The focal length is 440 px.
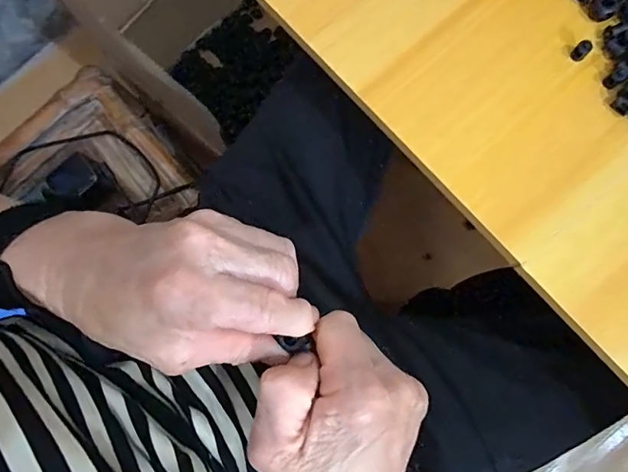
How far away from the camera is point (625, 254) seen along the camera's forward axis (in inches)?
11.76

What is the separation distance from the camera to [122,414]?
228 millimetres

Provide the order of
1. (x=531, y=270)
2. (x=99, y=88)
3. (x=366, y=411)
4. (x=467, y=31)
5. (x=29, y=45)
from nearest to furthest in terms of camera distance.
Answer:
(x=366, y=411)
(x=531, y=270)
(x=467, y=31)
(x=99, y=88)
(x=29, y=45)

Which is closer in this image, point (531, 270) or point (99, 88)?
point (531, 270)

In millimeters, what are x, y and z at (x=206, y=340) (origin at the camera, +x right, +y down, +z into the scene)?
(-49, 48, 202)

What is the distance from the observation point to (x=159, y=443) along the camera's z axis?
22.5cm

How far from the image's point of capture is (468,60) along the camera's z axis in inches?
12.79

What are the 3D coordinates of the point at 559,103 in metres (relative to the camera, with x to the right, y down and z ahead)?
(0.176, -0.095, 0.316)

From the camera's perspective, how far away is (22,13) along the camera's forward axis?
816mm

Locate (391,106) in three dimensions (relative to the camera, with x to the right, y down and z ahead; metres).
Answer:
(0.056, -0.094, 0.321)

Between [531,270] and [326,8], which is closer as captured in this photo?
[531,270]

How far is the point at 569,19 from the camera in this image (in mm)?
328

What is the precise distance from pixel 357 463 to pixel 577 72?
30.4cm

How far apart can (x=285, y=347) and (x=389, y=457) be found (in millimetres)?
70

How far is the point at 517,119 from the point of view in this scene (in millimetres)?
316

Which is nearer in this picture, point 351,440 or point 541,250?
point 351,440

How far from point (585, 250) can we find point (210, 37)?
2.614 feet

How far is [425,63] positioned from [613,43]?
13.3 cm

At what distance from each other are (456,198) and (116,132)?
0.507 metres

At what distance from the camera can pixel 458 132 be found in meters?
0.315

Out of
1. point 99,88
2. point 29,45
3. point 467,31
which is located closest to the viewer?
point 467,31

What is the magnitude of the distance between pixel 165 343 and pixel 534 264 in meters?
0.238

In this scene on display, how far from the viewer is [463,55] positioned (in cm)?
32.6
